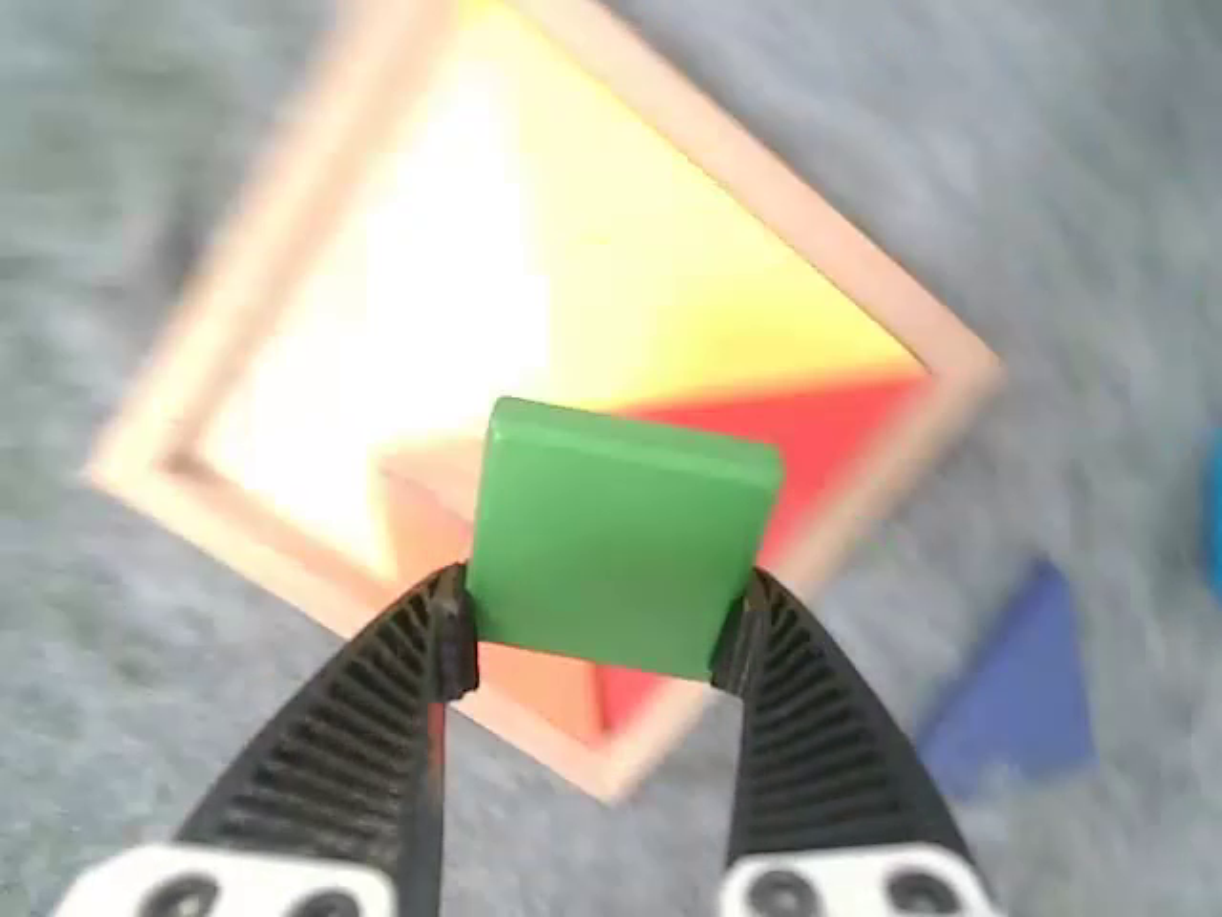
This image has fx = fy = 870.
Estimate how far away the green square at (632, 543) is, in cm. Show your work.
True span ≈ 3.7 cm
Edge pixels: (478, 515), (750, 565)
Apparent span = √((750 − 478)² + (565 − 515)²) = 277 px
Depth = focal length × true span ÷ apparent span = 870 × 3.7 ÷ 277 = 11.6 cm
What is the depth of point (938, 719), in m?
0.19
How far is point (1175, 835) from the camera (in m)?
0.20
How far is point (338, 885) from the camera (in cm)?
7.5
